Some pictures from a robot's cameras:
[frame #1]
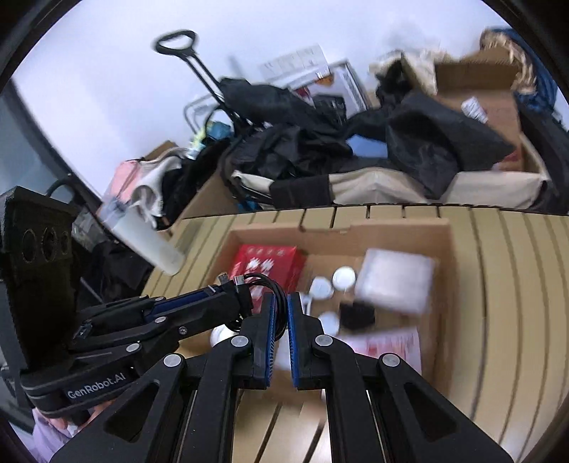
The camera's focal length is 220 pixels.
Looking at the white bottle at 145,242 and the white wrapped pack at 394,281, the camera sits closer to the white wrapped pack.
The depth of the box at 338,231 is 26.5 centimetres.
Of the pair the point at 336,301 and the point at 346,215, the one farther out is the point at 346,215.
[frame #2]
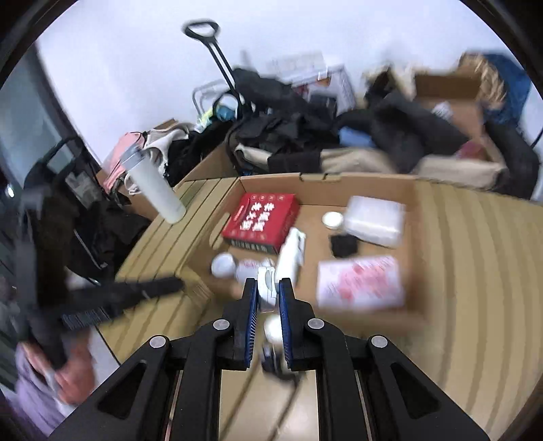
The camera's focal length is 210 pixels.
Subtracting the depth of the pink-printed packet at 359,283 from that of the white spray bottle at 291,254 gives 5.9 centimetres.
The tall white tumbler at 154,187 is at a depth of 42.7 centimetres.
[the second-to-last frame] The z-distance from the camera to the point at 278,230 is 30.1 centimetres.
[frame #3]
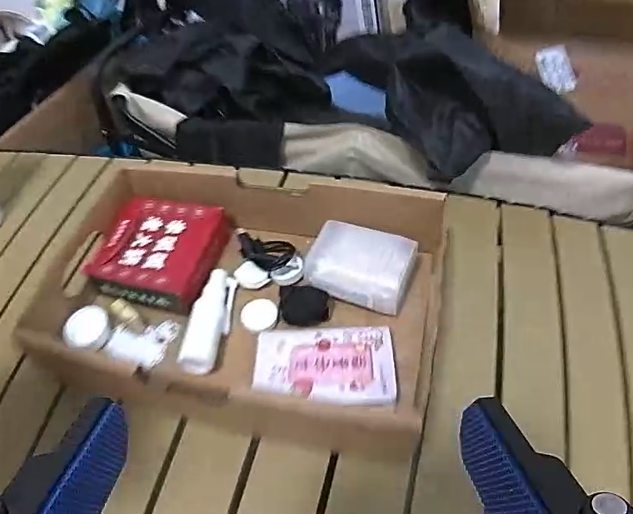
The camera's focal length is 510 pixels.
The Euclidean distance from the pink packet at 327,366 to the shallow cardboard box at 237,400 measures 8.7 centimetres.
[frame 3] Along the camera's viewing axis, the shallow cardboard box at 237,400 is 31.0 centimetres out.
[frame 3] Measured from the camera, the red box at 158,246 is 44.8 centimetres away.
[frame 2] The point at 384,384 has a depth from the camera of 4.1 centimetres.
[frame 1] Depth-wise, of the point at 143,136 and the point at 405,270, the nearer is the point at 405,270.
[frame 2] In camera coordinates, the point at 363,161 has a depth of 40.2 centimetres.
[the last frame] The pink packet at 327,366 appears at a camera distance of 37.4 centimetres.
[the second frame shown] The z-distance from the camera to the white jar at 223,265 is 33.1 centimetres.
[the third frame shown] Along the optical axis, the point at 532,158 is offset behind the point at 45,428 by 16.7 centimetres.
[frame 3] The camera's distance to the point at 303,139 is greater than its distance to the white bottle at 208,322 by 20.2 centimetres.
